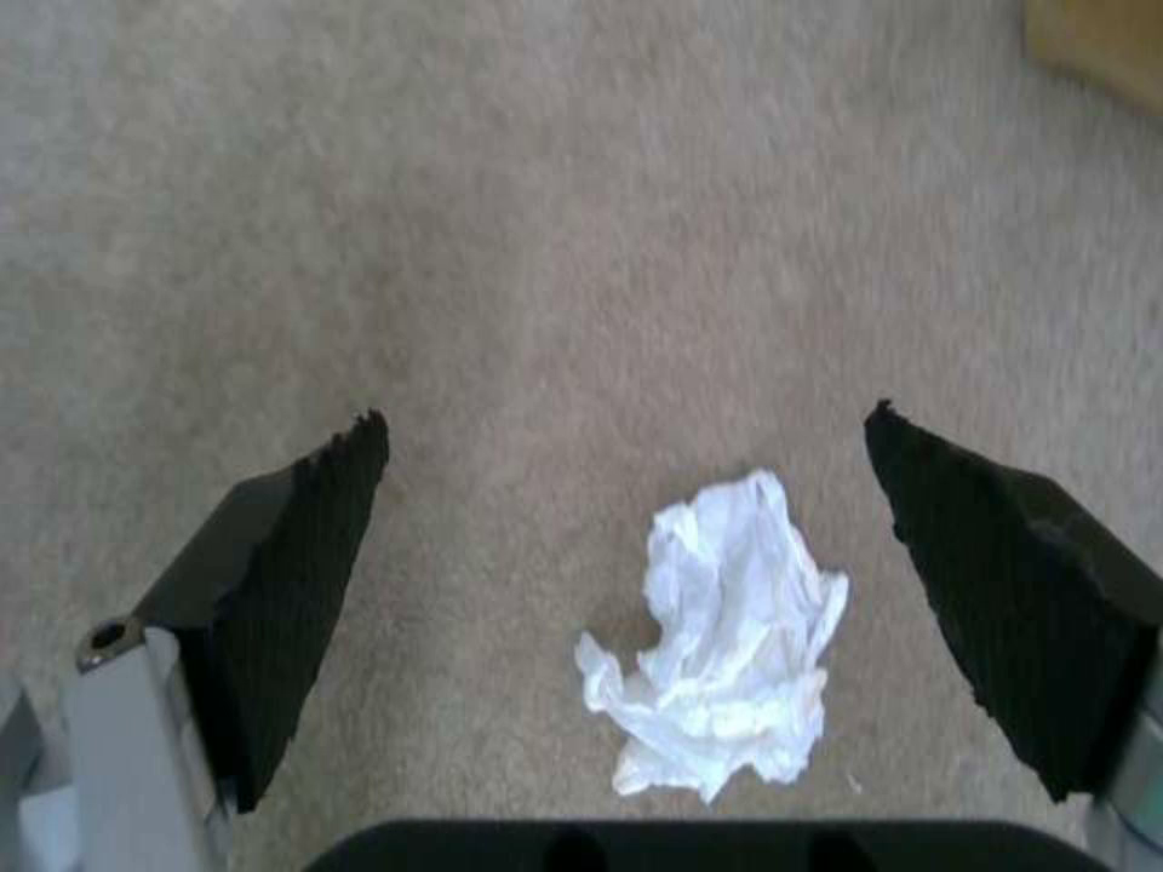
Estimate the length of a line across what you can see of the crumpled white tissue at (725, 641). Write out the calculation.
Physical size: about 10.0 cm
Opposite edges: (583, 691), (848, 600)
Apparent size = sqrt((848 - 583)^2 + (691 - 600)^2) = 280 px
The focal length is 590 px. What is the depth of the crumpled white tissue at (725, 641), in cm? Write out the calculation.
Depth = focal length * physical size / apparent size = 590 * 10.0 / 280 = 21.1 cm
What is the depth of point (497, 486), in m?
0.257
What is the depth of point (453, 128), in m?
0.260
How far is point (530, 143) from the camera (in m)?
0.253
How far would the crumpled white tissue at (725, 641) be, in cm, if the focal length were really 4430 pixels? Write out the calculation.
Depth = focal length * physical size / apparent size = 4430 * 10.0 / 280 = 158.2 cm
